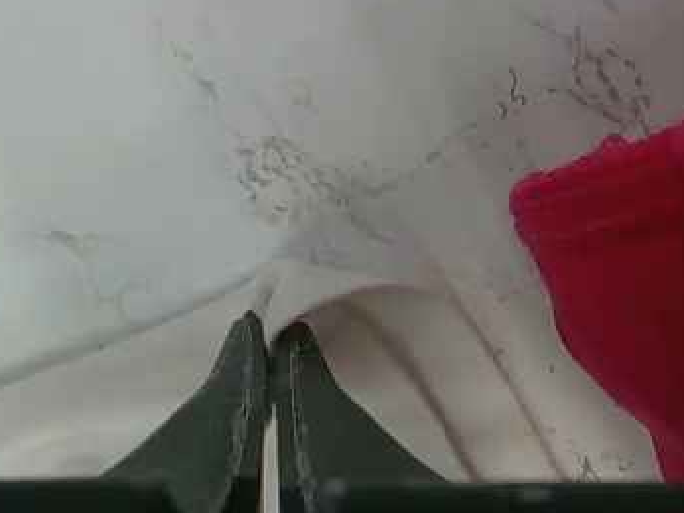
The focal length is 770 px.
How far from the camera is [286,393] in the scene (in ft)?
0.36

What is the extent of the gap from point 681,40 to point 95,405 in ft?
0.48

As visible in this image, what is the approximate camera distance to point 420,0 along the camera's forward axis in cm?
15.5

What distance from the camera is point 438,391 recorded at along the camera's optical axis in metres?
0.16

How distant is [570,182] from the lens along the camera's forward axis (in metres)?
0.11

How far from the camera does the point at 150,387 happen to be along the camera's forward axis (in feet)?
0.57

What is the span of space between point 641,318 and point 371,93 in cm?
7.3

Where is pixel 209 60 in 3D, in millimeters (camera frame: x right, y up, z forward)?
(-29, 42, 164)

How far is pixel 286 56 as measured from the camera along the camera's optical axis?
0.528 ft

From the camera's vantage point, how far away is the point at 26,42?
0.17m

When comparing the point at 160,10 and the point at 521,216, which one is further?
the point at 160,10

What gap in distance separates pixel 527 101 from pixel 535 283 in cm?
3.6

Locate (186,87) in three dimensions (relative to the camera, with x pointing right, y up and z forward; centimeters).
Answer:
(-3.4, 3.7, 16.6)

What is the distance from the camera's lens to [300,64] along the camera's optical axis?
0.16m

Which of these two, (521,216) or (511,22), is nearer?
(521,216)

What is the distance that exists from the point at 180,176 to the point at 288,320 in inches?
1.65

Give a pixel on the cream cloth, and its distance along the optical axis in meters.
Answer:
(414,360), 0.163 meters
